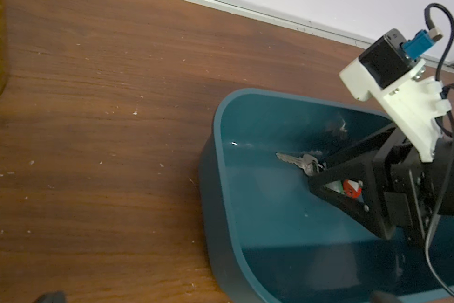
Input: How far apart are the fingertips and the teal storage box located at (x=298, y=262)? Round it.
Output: 21 centimeters
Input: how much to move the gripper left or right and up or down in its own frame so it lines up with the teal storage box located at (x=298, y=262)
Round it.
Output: 8 centimeters right / 14 centimeters down
